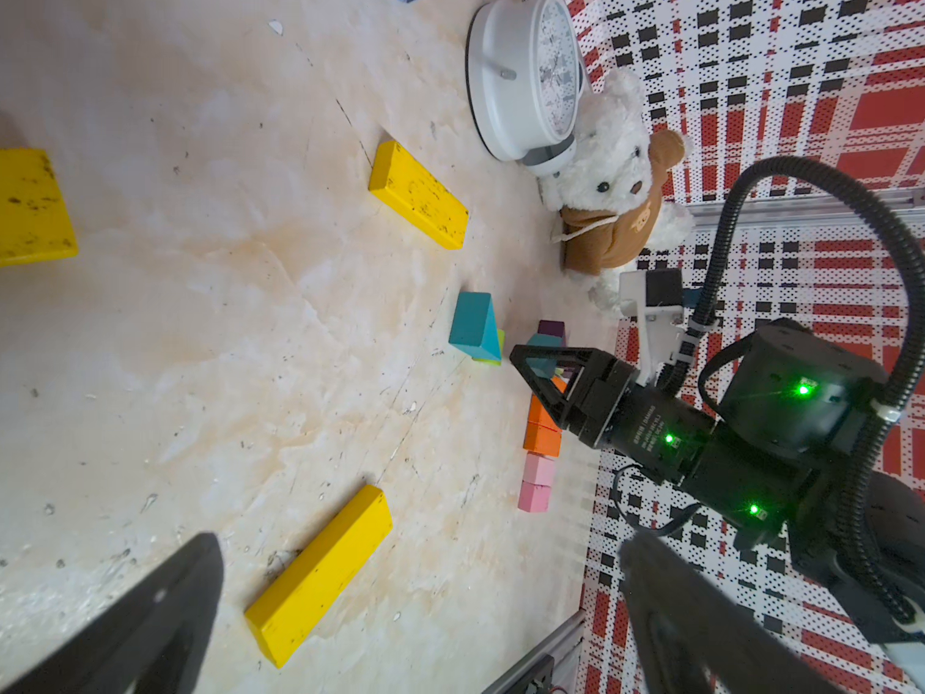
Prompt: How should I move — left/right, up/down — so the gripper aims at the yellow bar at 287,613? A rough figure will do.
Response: Left: 3 inches, down: 5 inches

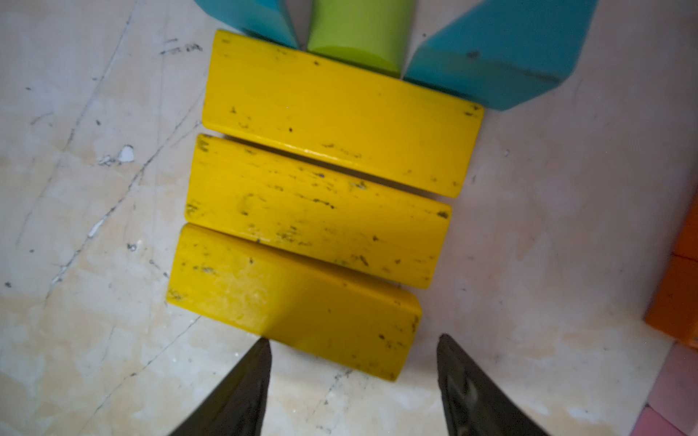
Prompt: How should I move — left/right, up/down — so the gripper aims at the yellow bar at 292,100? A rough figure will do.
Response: Left: 1 inch, up: 3 inches

